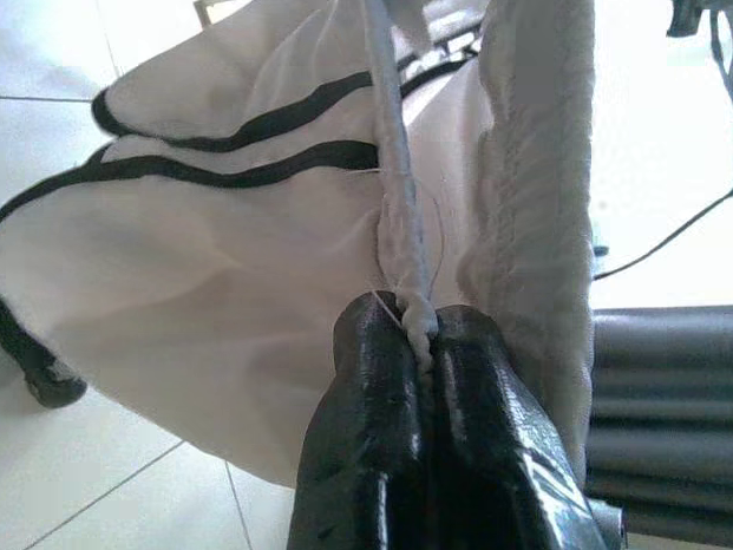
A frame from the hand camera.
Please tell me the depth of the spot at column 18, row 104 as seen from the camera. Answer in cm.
64.8 cm
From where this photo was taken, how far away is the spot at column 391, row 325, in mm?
77 mm
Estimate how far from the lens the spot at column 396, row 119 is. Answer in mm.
108 mm
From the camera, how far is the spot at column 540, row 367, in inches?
3.5 in
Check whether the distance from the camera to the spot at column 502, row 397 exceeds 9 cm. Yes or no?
No
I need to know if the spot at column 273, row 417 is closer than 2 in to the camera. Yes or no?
No
